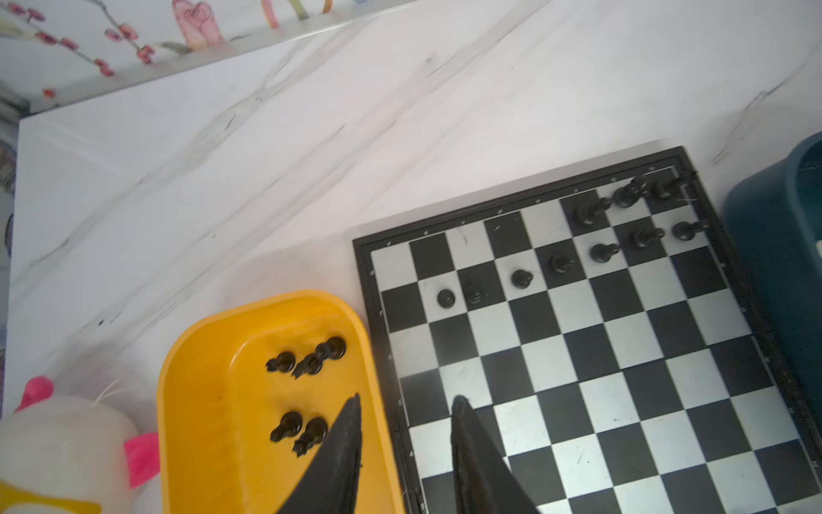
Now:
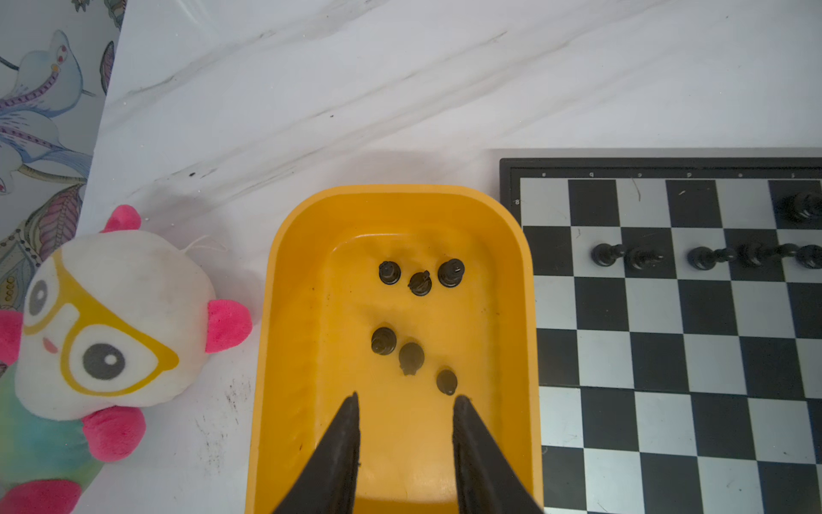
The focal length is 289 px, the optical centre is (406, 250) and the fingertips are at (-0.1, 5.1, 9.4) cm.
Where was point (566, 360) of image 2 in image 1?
[435, 397]
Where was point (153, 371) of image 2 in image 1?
out of view
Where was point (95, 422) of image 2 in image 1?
out of view
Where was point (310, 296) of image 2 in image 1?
[218, 406]
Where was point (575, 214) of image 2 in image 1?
[419, 270]
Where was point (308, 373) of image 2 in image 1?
[230, 474]
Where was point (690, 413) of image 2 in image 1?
[539, 410]
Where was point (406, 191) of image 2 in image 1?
[261, 304]
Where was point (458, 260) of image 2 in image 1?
[338, 333]
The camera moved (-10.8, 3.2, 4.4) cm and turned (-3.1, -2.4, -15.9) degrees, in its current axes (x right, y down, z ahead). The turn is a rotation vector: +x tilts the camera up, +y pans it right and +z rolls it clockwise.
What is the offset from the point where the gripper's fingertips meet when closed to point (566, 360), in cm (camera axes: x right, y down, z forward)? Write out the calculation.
Match in image 1: (435, 397)
Lens distortion: small
Without the rotation = (435, 397) rotated by (3.1, 2.4, 15.9) degrees = (408, 382)
Parallax in x = 408 − 566 = -158 px
Pixels from centre = 408 − 406 = 2 px
Depth = (focal length × move right − pixels from centre × move ahead) / parallax = (289 × (-10.8) − 2 × 4.4) / (-158) = (-3121.2 − 8.8) / (-158) = -3130 / (-158) = 19.8 cm
Right of the camera ≈ 11.0 cm
Down from the camera ≈ 7.1 cm
Offset = (right, down, depth) − fingertips = (11.0, 7.1, 19.8) − (-0.1, 5.1, 9.4) = (11.1, 2.0, 10.4) cm
Is that point where the fingertips would close? no
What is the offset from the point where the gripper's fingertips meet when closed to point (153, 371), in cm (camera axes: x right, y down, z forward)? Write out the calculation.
Match in image 1: out of view, so can't triangulate
Depth by eye ≈ 18.5 cm
Right of the camera ≈ -16.3 cm
Down from the camera ≈ 7.3 cm
Offset = (right, down, depth) − fingertips = (-16.3, 7.3, 18.5) − (-0.1, 5.1, 9.4) = (-16.2, 2.2, 9.1) cm
Is that point where the fingertips would close? no
